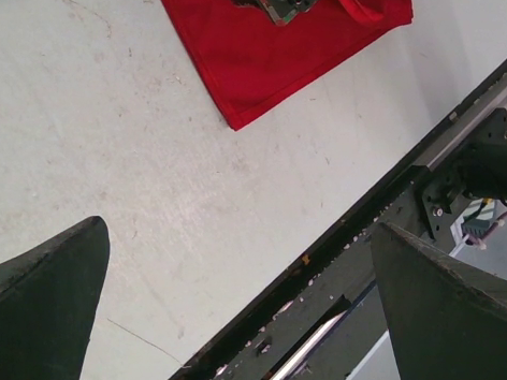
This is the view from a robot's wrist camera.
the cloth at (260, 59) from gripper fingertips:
244 millimeters
